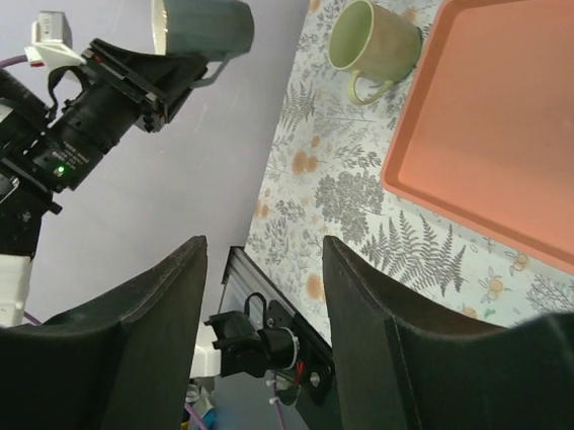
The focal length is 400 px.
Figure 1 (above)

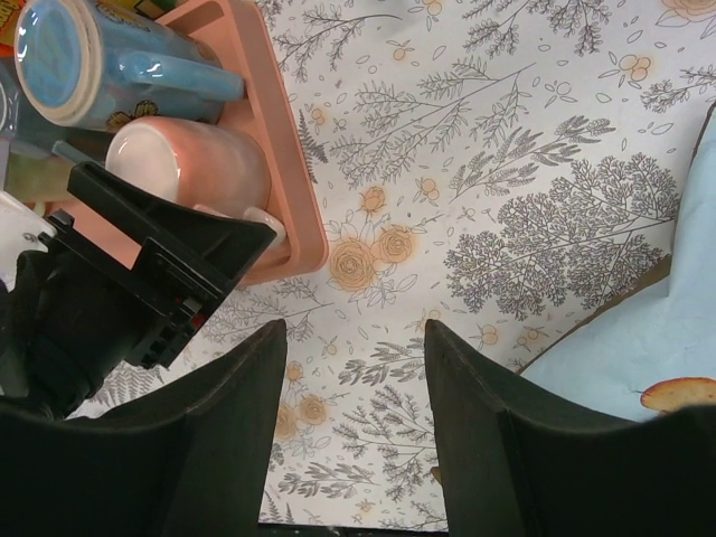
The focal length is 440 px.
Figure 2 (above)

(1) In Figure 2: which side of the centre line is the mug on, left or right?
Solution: Left.
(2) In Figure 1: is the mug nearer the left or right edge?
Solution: Right.
